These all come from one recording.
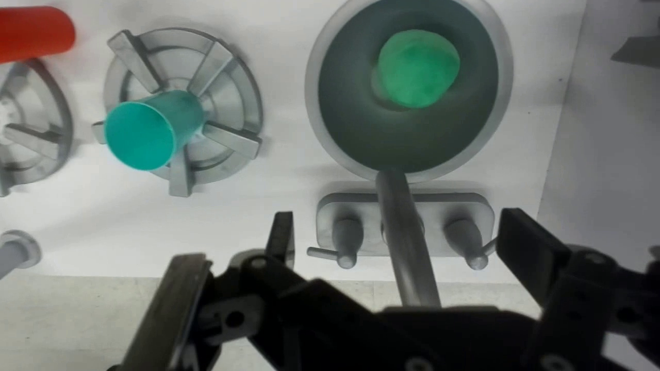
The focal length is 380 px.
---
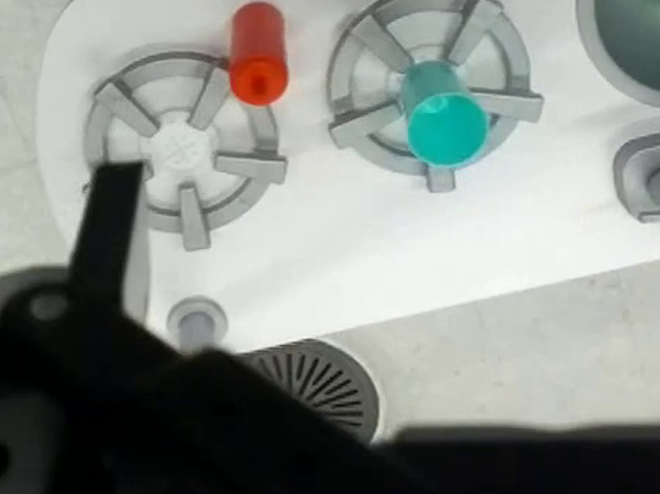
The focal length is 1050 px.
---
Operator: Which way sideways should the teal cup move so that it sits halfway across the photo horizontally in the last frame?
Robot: left
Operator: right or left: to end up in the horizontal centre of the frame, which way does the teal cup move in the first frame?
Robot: right
